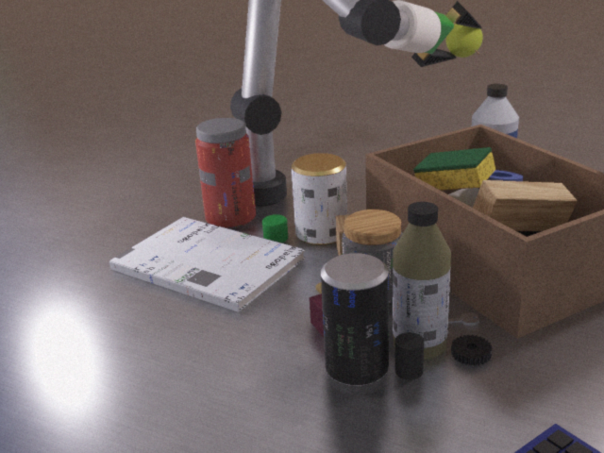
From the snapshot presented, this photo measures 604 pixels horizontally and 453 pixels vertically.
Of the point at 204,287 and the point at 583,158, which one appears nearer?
the point at 204,287

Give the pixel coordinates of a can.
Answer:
(356,318)

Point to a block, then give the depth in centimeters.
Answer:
(526, 204), 87.2 centimeters

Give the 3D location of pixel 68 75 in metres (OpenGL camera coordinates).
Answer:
(-0.597, 0.385, -1.892)

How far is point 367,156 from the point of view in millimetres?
979

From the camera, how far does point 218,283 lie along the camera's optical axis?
2.994 ft

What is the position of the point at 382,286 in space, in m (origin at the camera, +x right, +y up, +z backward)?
(0.077, -0.057, -0.698)

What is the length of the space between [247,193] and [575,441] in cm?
57.6

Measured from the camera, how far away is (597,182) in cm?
88.9

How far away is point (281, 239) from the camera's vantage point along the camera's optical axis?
1021mm

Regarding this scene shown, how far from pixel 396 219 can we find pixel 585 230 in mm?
207

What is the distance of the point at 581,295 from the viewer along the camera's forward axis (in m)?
0.828

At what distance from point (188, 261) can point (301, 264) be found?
0.148m

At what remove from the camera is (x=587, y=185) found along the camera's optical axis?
0.905 m

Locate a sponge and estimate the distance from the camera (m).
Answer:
(456, 168), 0.926 m

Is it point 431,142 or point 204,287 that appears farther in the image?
point 431,142

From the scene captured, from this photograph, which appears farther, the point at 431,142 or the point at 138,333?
the point at 431,142

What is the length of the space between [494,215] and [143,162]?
27.20 inches

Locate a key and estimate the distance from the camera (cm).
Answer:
(466, 319), 83.1 cm

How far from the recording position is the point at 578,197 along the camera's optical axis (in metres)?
0.923

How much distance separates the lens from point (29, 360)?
2.668 ft
